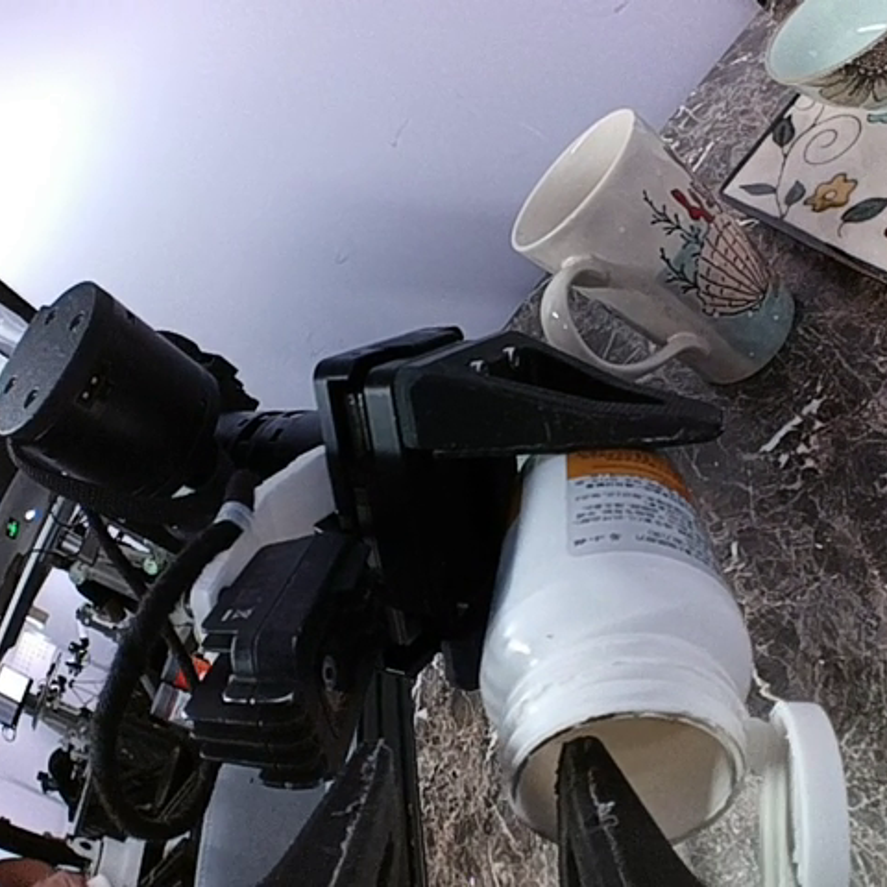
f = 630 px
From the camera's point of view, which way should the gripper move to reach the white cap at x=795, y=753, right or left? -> right
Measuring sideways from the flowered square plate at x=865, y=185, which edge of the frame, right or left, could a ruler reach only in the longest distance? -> left
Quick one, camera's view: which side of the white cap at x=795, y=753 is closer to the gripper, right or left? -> left
